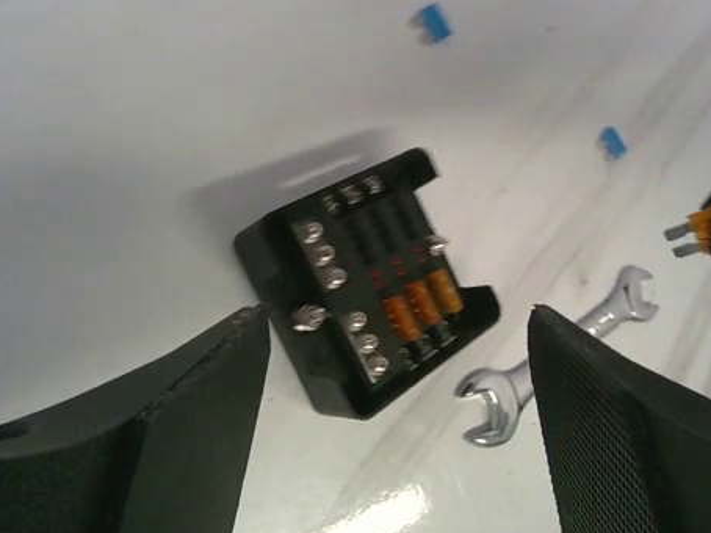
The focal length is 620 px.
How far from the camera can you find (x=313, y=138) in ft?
0.904

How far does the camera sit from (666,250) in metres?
0.393

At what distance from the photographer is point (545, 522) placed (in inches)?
12.13

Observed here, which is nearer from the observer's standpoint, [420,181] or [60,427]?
[60,427]

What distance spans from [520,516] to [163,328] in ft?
0.638

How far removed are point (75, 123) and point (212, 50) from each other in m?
0.064

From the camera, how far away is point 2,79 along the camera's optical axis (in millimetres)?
220

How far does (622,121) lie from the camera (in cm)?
39.2

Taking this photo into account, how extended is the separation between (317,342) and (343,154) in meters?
0.091

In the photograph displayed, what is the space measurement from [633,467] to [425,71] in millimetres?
268

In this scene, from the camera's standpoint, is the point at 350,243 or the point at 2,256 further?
the point at 350,243

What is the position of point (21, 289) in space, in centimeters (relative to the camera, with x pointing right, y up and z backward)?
(-11.2, -0.7, -21.3)

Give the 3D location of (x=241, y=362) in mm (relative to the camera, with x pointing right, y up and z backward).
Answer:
(-23, -20, -128)

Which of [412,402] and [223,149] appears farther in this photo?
[412,402]

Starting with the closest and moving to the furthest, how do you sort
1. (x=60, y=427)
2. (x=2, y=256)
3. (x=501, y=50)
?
1. (x=60, y=427)
2. (x=2, y=256)
3. (x=501, y=50)

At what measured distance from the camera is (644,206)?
38.9 centimetres

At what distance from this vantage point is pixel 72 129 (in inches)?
8.99

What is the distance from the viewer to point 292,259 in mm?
236

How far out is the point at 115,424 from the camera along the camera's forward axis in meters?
0.081

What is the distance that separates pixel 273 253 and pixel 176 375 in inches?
5.10

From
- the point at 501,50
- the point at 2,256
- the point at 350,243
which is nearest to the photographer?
the point at 2,256

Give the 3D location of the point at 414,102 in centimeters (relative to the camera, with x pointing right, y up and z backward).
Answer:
(3.0, 8.3, -30.7)

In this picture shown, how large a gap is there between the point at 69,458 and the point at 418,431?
228 mm
